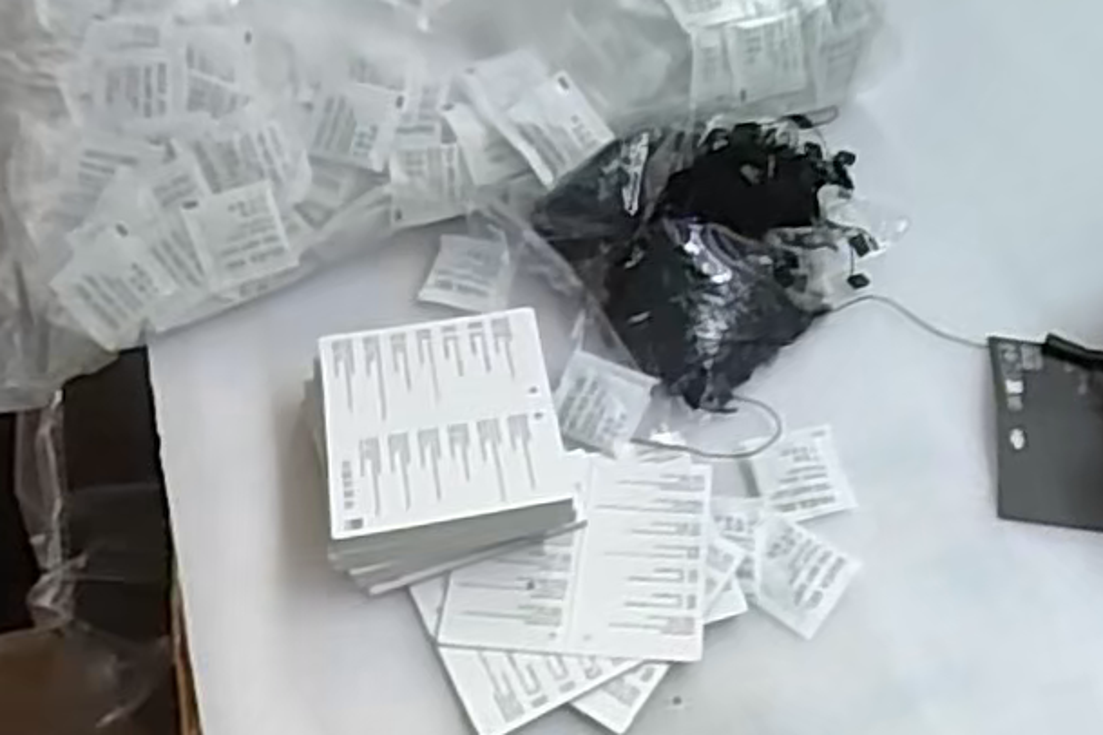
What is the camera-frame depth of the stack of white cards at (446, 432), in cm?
47.5
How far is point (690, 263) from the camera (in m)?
0.518
